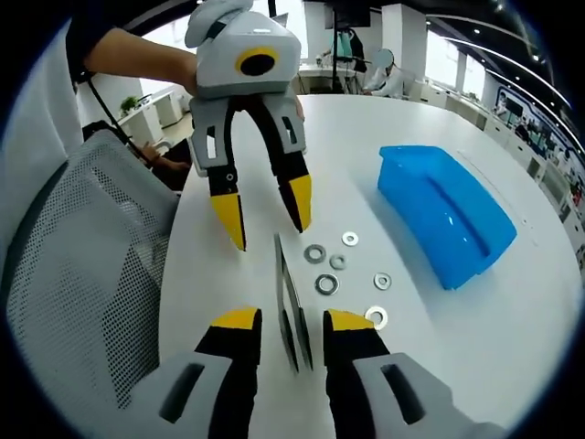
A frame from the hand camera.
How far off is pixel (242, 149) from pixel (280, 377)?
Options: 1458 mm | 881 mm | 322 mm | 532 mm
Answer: 322 mm
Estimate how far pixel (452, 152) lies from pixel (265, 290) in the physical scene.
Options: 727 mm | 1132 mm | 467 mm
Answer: 467 mm
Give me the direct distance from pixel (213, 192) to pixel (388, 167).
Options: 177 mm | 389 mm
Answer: 177 mm
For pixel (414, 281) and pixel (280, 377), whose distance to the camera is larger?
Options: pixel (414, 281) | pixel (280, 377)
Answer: pixel (414, 281)
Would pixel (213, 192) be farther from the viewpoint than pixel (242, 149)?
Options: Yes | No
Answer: No
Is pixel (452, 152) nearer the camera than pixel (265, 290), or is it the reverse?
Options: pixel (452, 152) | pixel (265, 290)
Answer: pixel (265, 290)
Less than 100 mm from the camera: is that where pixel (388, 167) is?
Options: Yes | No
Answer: No
